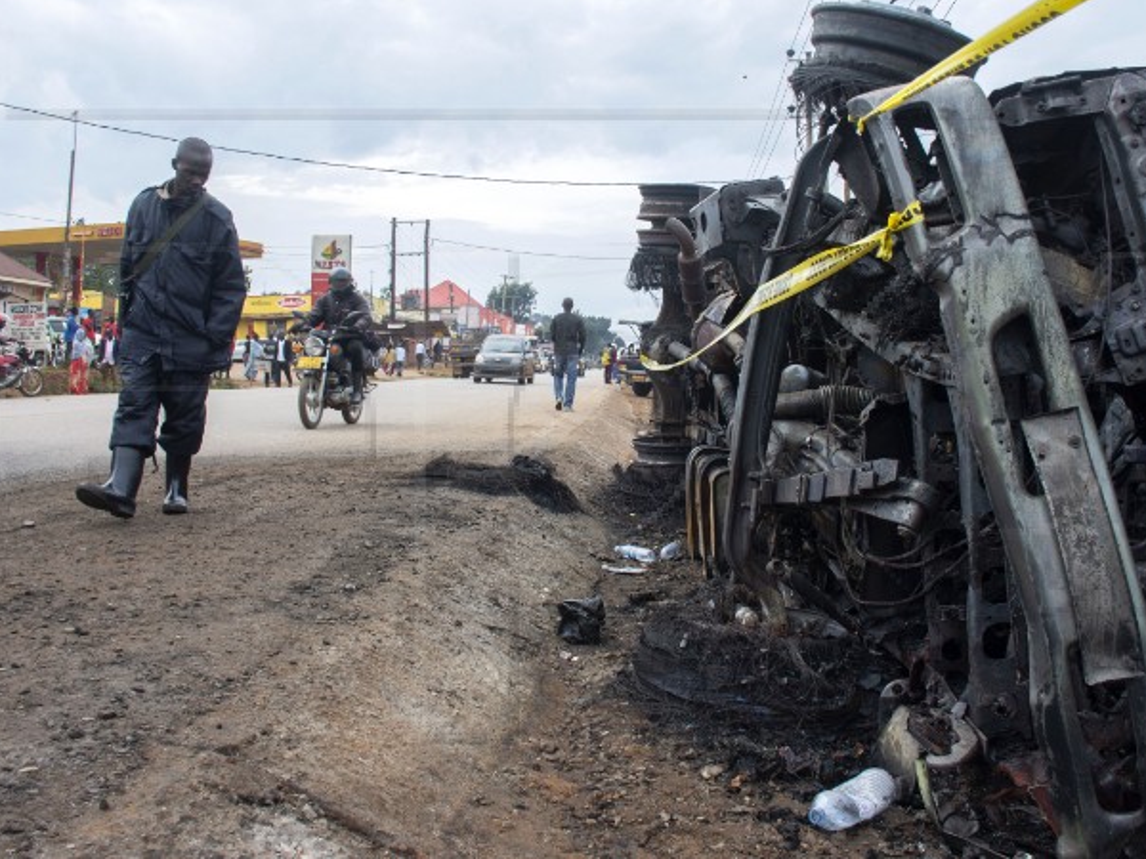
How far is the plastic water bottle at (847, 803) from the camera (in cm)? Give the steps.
Opposite edges: (810, 824), (896, 781)
True size ≈ 27.3 cm
Size in the image = √((896 − 810)² + (824 − 781)²) = 96 px
Focal length ≈ 1040 px
Depth = focal length × true size ÷ size in the image = 1040 × 27.3 ÷ 96 = 295.8 cm
